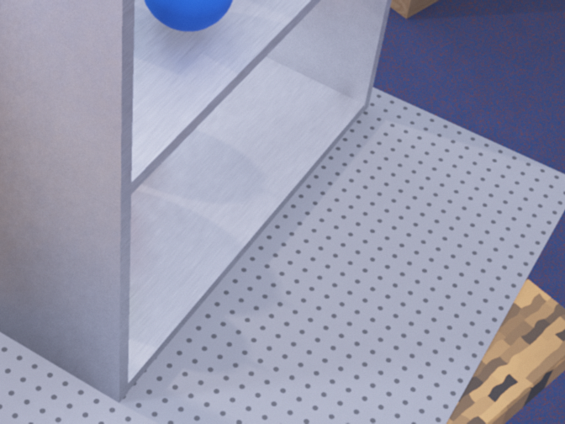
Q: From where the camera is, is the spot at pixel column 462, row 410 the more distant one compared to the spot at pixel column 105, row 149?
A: Yes
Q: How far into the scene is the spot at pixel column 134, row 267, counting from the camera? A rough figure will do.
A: About 36 in.
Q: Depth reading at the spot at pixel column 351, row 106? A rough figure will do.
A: Looks like 42 in.
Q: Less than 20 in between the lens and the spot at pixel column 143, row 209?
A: No
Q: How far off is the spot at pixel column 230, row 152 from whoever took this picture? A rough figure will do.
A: 40 in, roughly.
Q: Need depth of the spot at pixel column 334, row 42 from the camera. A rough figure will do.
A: It's roughly 41 in from the lens.
